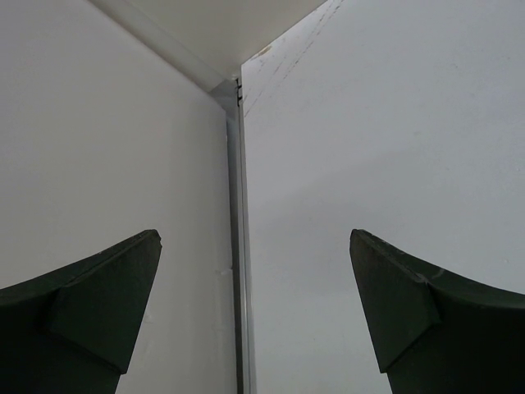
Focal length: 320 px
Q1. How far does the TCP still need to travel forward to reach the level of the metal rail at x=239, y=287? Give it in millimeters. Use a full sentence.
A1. Counting only the direction the gripper points, the metal rail at x=239, y=287 is ahead of the jaw tips by 131 millimeters.

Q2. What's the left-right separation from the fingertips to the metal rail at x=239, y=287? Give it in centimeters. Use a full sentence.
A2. The lateral shift required before the jaws line up with the metal rail at x=239, y=287 is 3.4 centimeters left.

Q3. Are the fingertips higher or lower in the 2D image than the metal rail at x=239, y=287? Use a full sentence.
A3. In the 2D image, the fingertips appear higher than the metal rail at x=239, y=287.

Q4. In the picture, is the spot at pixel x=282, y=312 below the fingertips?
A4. Yes.

